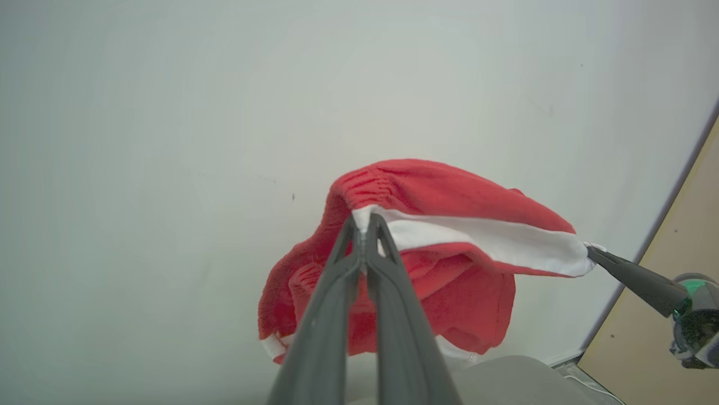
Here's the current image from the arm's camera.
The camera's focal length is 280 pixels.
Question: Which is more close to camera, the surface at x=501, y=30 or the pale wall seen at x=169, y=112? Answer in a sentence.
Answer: When the surface at x=501, y=30 and the pale wall seen at x=169, y=112 are compared by distance to the camera, the closer is the pale wall seen at x=169, y=112.

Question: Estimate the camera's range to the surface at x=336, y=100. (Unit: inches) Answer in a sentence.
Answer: The distance from the camera to the surface at x=336, y=100 is 11.8 inches.

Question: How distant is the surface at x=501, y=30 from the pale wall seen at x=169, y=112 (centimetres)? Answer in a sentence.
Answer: The direct distance between the pale wall seen at x=169, y=112 and the surface at x=501, y=30 works out to 41.6 centimetres.

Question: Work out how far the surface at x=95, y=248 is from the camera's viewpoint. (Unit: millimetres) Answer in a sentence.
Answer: The surface at x=95, y=248 sits 245 millimetres from the camera.

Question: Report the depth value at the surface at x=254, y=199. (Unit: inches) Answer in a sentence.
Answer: In camera coordinates, the surface at x=254, y=199 has a depth of 11.6 inches.

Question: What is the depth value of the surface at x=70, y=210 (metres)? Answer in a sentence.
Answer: The estimated depth of the surface at x=70, y=210 from the camera is 0.228 metres.

